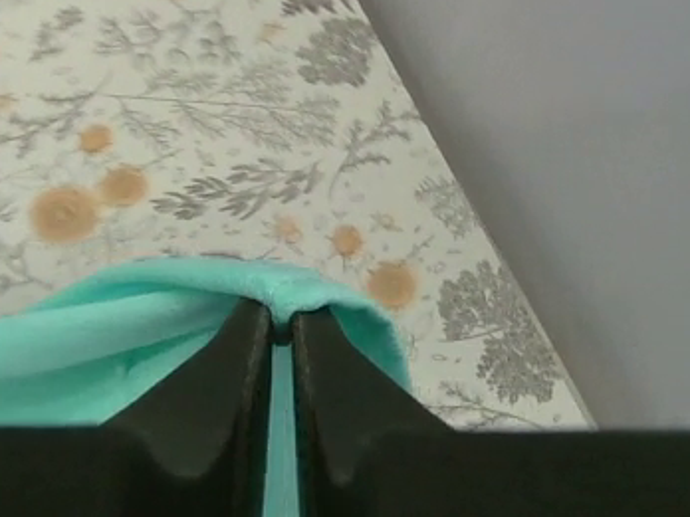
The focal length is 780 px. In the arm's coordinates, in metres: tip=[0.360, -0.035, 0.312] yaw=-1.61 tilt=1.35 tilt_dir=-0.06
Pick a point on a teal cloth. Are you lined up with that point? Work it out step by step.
Teal cloth: pixel (100, 337)
Where the gripper would land if it went straight down: (239, 488)
Error right in the image ≈ -0.034 m
Error up in the image ≈ -0.007 m (as if seen from straight overhead; perspective puts the point's pixel above the landing spot)
Image right, in the arm's axes = (cos(yaw), sin(yaw)) = (cos(-1.61), sin(-1.61)) = (-0.039, -0.999)
Image up, in the arm's axes = (-sin(yaw), cos(yaw)) = (0.999, -0.039)
Move = error right · image right + error up · image up = -0.034 · (-0.039, -0.999) + (-0.007) · (0.999, -0.039) = (-0.006, 0.034) m
Target = tip + move = (0.360, -0.035) + (-0.006, 0.034) = (0.354, -0.001) m
Distance to move = √((-0.006)² + 0.034²) = 0.035 m
Lined up (within 0.02 m)? 0.035 ≥ 0.02, so no
